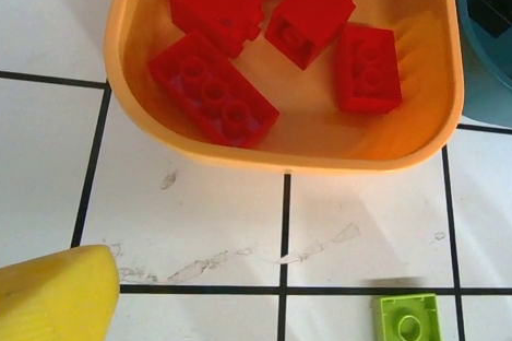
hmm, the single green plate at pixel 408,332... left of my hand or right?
right
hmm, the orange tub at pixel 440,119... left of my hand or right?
right
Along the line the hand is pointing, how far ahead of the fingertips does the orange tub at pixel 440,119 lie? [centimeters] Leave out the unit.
11.5
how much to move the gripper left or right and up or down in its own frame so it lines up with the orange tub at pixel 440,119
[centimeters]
right: 5.5; down: 2.4
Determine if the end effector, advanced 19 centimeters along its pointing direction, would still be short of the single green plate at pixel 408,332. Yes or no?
No.
